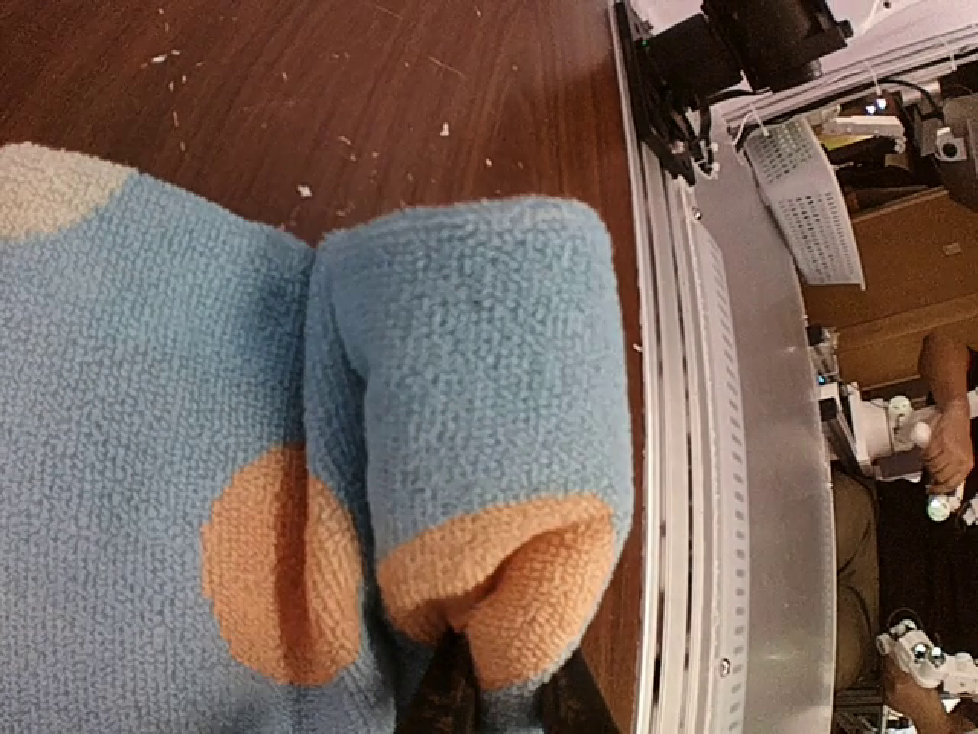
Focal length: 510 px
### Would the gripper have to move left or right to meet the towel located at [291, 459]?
left

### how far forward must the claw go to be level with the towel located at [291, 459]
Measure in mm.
6 millimetres

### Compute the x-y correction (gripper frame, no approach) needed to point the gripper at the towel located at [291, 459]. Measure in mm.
37 millimetres to the left, 41 millimetres up

